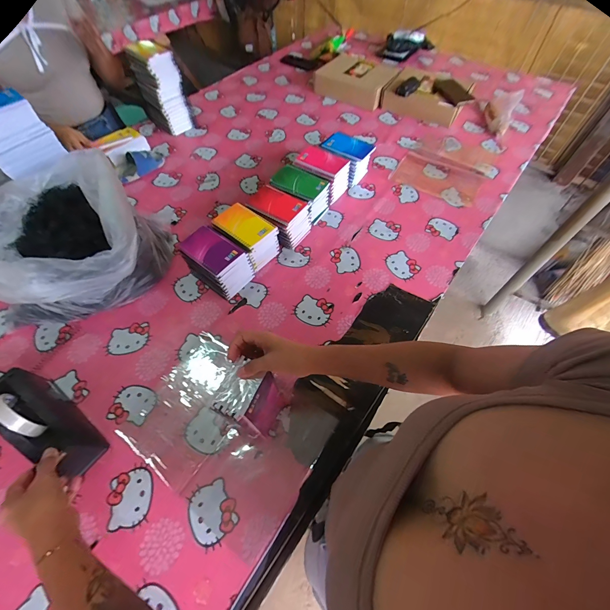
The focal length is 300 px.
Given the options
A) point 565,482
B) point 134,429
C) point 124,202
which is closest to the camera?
point 565,482

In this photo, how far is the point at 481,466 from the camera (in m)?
0.216

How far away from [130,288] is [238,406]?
0.403m

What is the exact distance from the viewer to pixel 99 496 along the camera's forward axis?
1.610 feet

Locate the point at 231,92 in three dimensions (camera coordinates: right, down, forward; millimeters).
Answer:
(-310, -894, 1247)

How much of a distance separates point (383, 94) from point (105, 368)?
4.077 feet

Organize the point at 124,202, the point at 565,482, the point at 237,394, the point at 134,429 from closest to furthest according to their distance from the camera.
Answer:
the point at 565,482 < the point at 237,394 < the point at 134,429 < the point at 124,202

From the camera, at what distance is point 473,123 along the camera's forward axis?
1.140m

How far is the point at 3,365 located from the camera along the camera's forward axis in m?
0.619

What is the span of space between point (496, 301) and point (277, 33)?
221.8 cm

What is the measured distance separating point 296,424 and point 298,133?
1.007m

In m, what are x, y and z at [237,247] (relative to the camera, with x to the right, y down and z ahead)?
(-0.148, -0.125, 0.649)

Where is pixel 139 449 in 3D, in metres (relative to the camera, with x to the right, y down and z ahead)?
(-0.294, 0.257, 0.525)

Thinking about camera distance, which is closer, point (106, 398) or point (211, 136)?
point (106, 398)

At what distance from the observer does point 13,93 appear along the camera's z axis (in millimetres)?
657

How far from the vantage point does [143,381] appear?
0.594 meters

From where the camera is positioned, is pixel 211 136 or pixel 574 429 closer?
pixel 574 429

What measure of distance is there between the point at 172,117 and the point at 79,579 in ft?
3.895

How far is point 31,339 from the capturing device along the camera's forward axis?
650 millimetres

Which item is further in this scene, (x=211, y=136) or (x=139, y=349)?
(x=211, y=136)

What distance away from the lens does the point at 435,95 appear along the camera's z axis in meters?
1.059

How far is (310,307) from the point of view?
0.681 meters

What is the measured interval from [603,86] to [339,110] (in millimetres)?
1420
